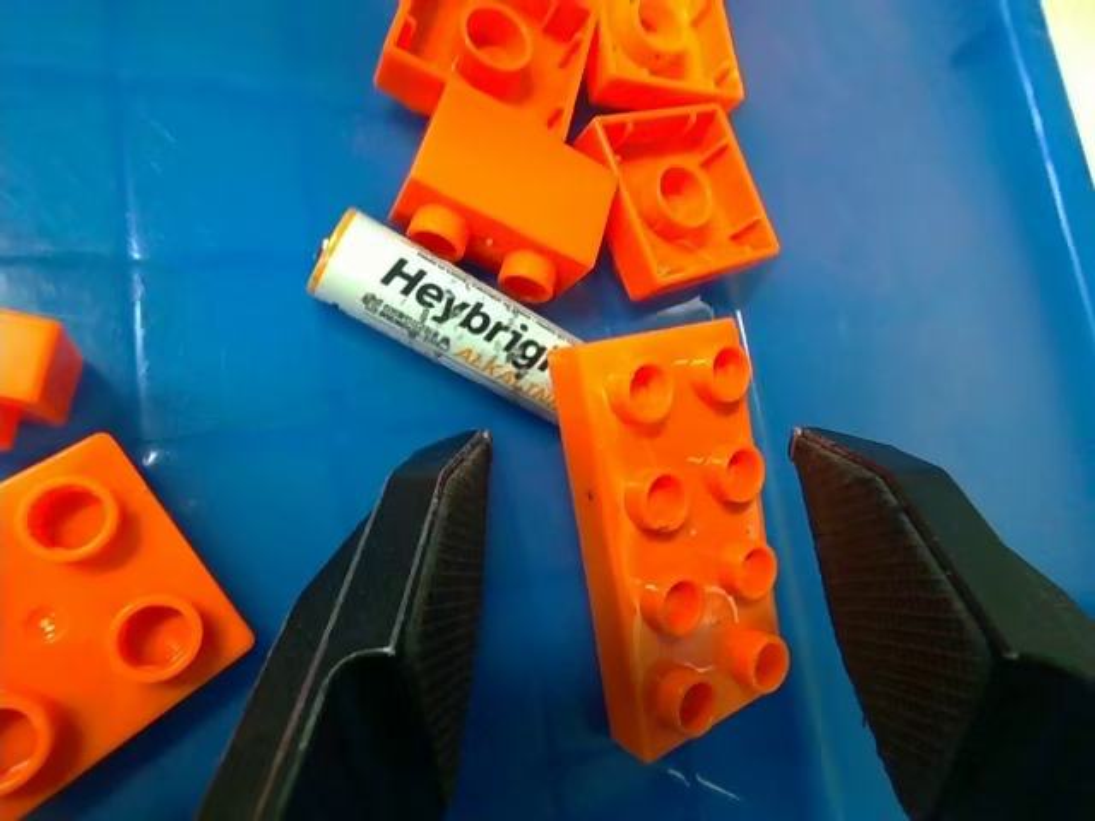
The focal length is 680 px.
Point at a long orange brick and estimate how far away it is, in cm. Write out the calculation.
Location: (676, 539)
Opposite edges: (643, 333), (709, 727)
Span in the image = √((709 − 643)² + (727 − 333)²) = 399 px
Physical span ≈ 5.7 cm
Depth = focal length × physical span / span in the image = 680 × 5.7 / 399 = 9.7 cm
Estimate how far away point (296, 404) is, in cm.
9.8
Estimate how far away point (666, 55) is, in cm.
11.9
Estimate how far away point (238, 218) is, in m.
0.102
